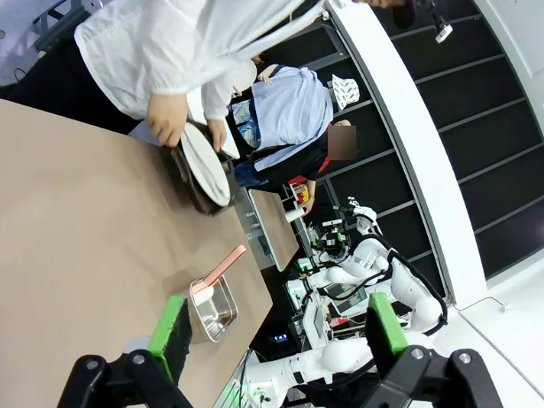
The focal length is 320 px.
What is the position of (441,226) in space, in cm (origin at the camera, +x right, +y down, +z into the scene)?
(224.1, 28.3, 385.2)

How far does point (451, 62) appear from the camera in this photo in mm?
3782

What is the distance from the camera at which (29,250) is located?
0.317 m

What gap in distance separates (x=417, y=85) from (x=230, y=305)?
422.3 cm

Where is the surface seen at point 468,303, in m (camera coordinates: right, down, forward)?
(2.753, 1.377, 3.788)

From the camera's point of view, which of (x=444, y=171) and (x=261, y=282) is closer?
(x=261, y=282)

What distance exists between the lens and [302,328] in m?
2.130

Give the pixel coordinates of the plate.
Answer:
[206,164]

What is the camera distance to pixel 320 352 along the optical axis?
100.1 centimetres

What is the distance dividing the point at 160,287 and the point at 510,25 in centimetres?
516.9

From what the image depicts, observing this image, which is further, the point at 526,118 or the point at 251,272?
the point at 526,118

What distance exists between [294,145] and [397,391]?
6.609 feet

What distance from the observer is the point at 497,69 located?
364.7cm

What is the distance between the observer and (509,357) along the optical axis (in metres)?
2.409

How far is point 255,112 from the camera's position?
1964mm

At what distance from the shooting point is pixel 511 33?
126.15 inches

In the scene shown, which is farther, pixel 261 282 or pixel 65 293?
pixel 261 282

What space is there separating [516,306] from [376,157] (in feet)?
9.193
